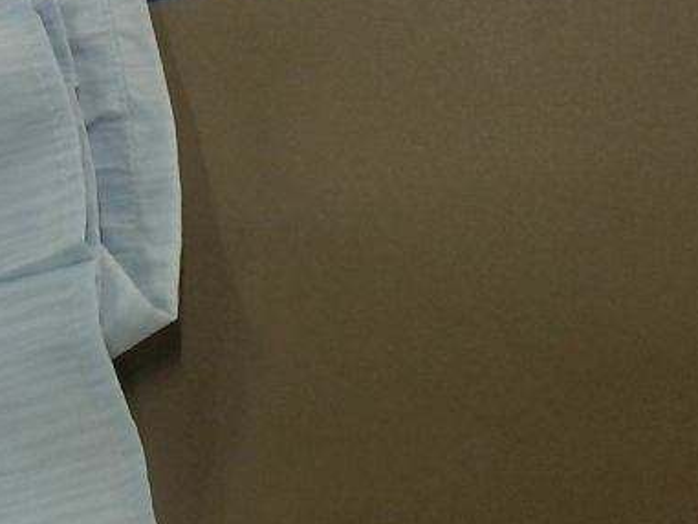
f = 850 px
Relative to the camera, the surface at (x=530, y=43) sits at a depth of 9.6 in.
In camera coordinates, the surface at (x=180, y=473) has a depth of 9.3 in.
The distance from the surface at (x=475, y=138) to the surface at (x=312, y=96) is 1.9 in.
